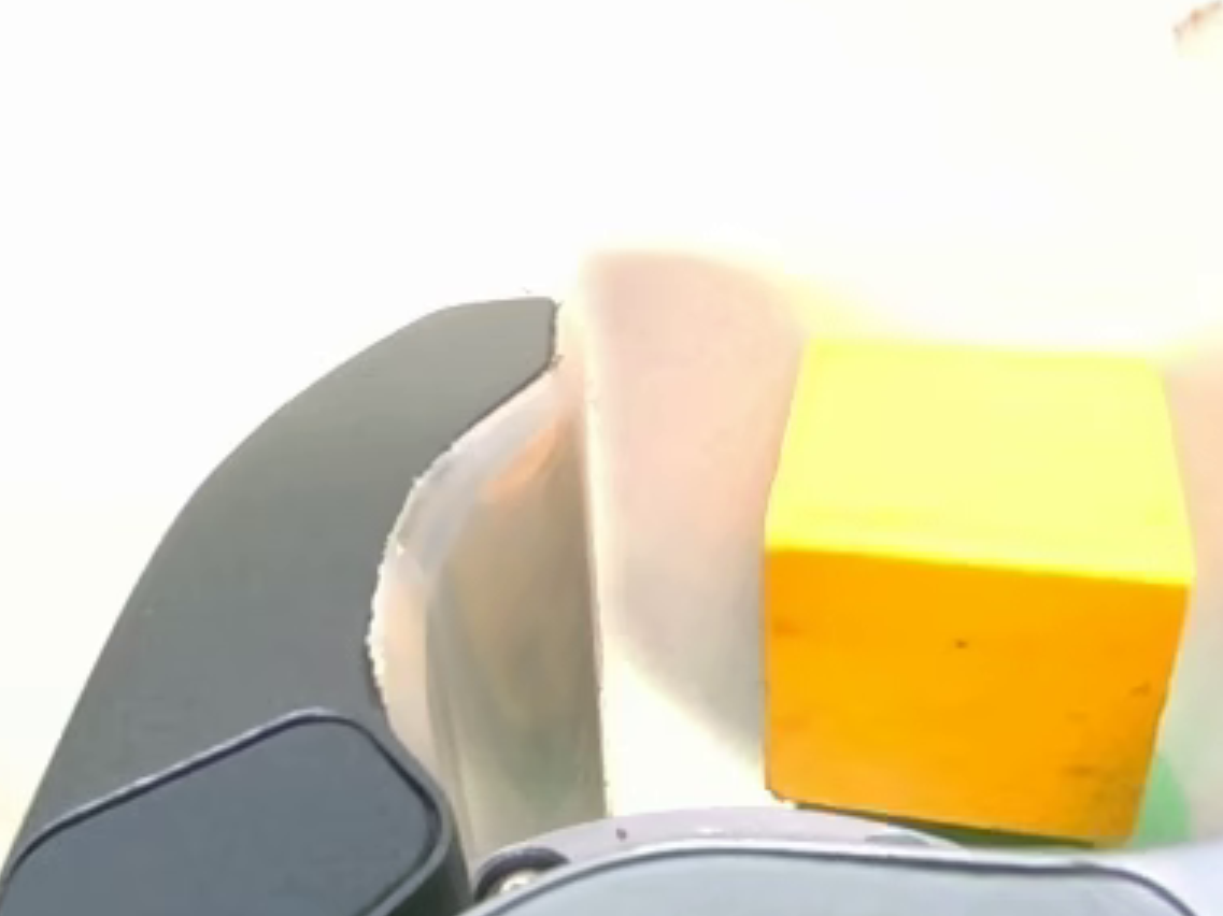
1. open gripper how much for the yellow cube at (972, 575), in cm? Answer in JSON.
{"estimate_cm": 4.0}
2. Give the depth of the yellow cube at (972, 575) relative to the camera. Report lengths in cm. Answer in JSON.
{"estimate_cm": 12.3}
